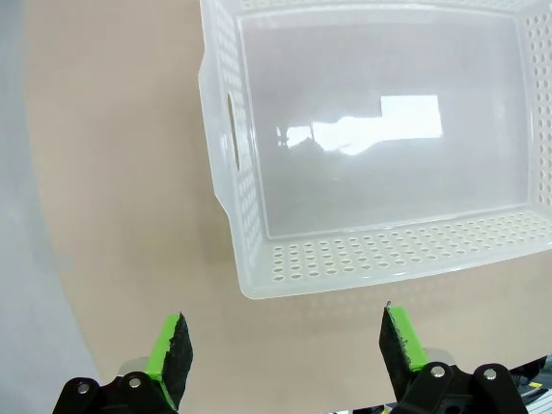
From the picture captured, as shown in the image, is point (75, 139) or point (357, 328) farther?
point (357, 328)

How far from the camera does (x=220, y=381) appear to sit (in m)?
0.329

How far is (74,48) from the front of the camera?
0.251 meters

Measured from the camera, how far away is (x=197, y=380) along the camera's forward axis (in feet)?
1.081

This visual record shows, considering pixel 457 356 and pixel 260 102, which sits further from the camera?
pixel 457 356

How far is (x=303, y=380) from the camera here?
32.7 cm

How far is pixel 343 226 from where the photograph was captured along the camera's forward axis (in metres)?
0.288

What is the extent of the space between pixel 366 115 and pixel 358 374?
9.95 inches

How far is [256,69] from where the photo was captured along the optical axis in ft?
0.844

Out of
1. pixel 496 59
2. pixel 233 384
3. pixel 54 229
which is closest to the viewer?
pixel 496 59

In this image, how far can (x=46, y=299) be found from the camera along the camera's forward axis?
1.535 feet

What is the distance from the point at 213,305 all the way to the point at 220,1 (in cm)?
24.9

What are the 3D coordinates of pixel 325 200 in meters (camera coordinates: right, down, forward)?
(0.040, -0.006, 0.282)

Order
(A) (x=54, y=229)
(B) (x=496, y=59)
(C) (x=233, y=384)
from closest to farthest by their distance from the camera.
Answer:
(B) (x=496, y=59) → (A) (x=54, y=229) → (C) (x=233, y=384)

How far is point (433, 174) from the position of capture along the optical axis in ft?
0.902

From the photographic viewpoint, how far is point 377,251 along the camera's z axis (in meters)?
0.255

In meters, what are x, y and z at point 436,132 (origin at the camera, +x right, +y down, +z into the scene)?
(0.134, -0.062, 0.266)

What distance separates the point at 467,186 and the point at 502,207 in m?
0.047

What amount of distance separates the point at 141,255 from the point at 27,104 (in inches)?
7.30

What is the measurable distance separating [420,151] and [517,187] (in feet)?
0.368

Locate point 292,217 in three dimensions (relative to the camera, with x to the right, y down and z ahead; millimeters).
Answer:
(14, 9, 286)

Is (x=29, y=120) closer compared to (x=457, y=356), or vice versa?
(x=29, y=120)

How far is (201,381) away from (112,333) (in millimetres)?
106
